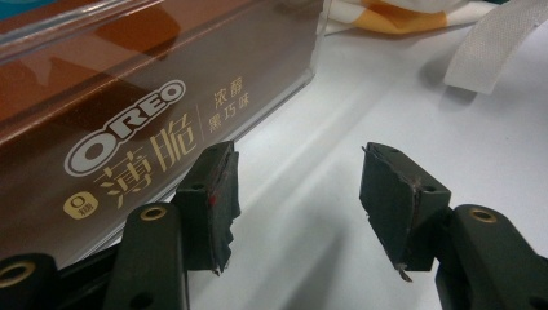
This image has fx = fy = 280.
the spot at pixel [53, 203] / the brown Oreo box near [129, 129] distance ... 0.028 m
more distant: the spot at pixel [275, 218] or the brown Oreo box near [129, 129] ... The spot at pixel [275, 218]
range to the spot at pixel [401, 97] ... 0.170 m
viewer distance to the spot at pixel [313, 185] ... 0.131 m
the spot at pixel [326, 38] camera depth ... 0.198 m
